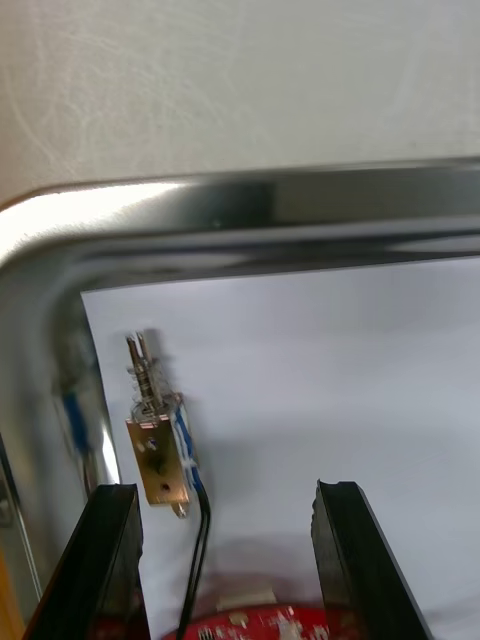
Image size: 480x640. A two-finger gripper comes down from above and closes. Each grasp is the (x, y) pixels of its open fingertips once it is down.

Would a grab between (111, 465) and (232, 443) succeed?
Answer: Yes

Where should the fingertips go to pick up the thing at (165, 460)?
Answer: [[103, 436], [222, 412]]

